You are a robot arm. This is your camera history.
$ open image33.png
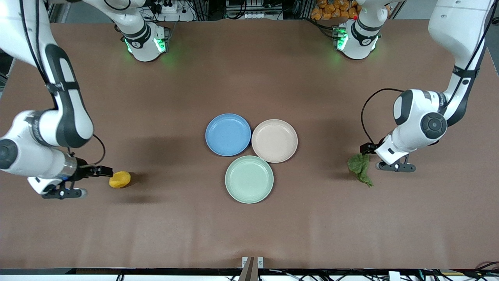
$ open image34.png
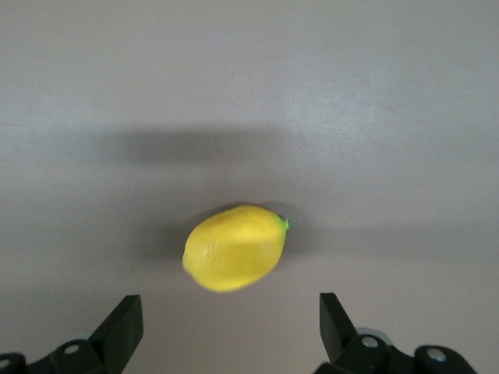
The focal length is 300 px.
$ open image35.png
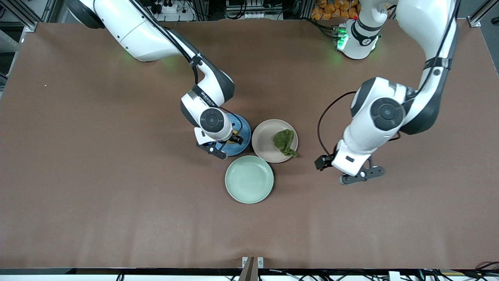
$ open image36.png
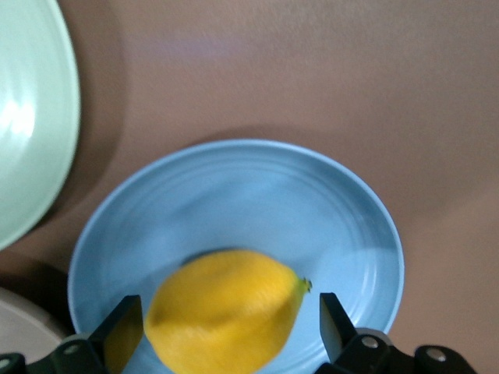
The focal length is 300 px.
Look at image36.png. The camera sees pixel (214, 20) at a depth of 15 cm.
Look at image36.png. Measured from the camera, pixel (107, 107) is 16 cm away.
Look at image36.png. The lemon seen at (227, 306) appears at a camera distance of 16 cm.
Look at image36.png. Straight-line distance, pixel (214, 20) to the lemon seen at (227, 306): 15 cm.
